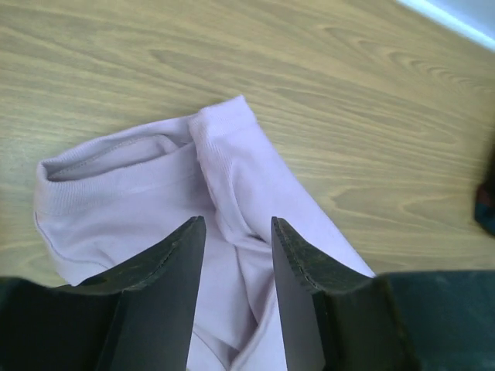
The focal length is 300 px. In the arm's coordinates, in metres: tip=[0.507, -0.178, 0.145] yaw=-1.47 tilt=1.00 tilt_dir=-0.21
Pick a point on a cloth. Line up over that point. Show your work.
Cloth: pixel (114, 195)
Where the gripper would land: (183, 214)
Gap right in the image ≈ -0.055 m
Gap up in the image ≈ 0.017 m
Image right, in the arm's axes = (cos(yaw), sin(yaw)) = (cos(-1.47), sin(-1.47)) = (0.101, -0.995)
Image up, in the arm's axes = (-sin(yaw), cos(yaw)) = (0.995, 0.101)
Move = gap right × image right + gap up × image up = -0.055 × (0.101, -0.995) + 0.017 × (0.995, 0.101) = (0.011, 0.056) m
New position = tip + move = (0.507, -0.178) + (0.011, 0.056) = (0.518, -0.122) m
Length of the move = √(0.011² + 0.056²) = 0.057 m
Lined up already (within 0.02 m)? 0.057 ≥ 0.02, so no
